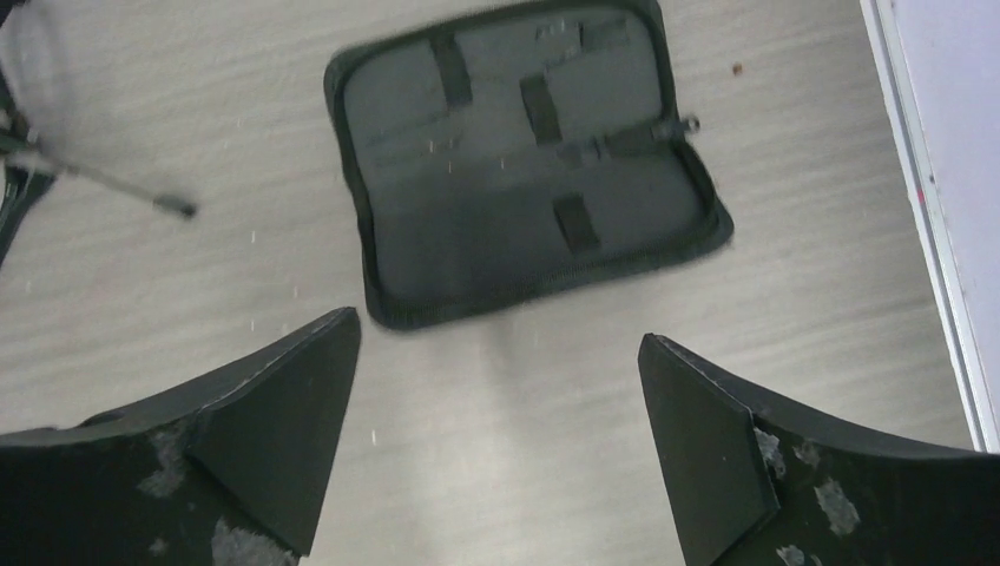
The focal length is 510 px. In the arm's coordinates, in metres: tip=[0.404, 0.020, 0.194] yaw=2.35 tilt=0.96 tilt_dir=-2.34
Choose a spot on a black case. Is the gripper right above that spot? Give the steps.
Black case: at (526, 176)
Going straight down, the gripper lands at: (508, 331)
Offset right in the image ~ 0.012 m
Offset up in the image ~ 0.099 m
Image right, in the arm's axes = (cos(yaw), sin(yaw)) = (cos(2.35), sin(2.35)) = (-0.703, 0.711)
Image up, in the arm's axes = (-sin(yaw), cos(yaw)) = (-0.711, -0.703)
Move = offset right * image right + offset up * image up = 0.012 * (-0.703, 0.711) + 0.099 * (-0.711, -0.703) = (-0.079, -0.061) m
Target = tip + move = (0.404, 0.020) + (-0.079, -0.061) = (0.325, -0.041) m
Distance to move = sqrt((-0.079)**2 + (-0.061)**2) = 0.100 m
Lined up (within 0.02 m)? 0.100 >= 0.02, so no
